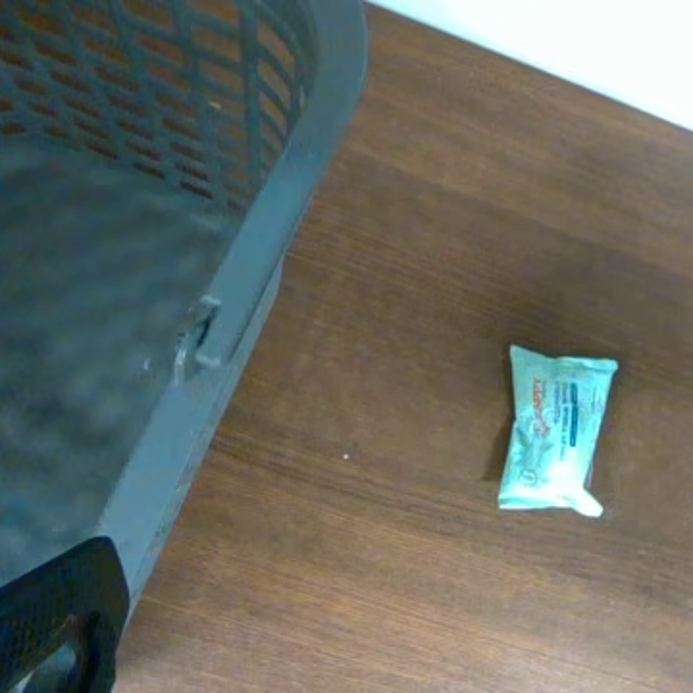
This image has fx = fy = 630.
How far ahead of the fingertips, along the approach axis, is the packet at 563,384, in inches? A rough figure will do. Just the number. 14
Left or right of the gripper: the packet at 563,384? right
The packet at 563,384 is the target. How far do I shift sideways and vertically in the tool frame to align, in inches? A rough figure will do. 4 to the right / 7 down
